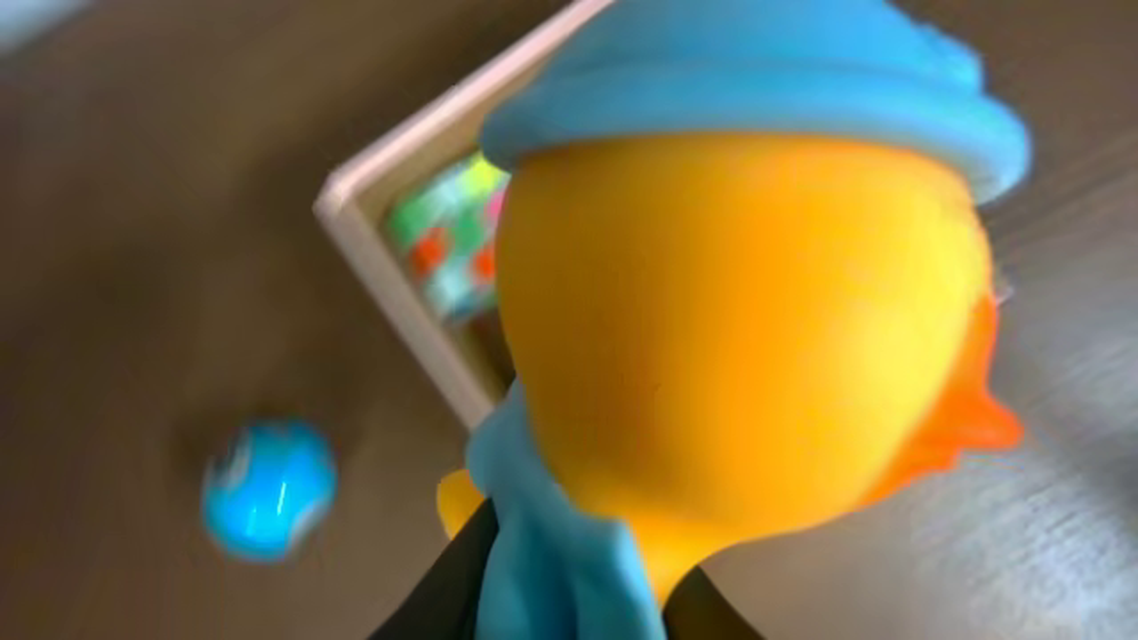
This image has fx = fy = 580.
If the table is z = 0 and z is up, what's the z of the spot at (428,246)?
0.062m
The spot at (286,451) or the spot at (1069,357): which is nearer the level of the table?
The spot at (1069,357)
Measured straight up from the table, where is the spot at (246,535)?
0.051m
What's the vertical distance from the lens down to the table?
0.319m
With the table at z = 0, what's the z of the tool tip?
0.223m
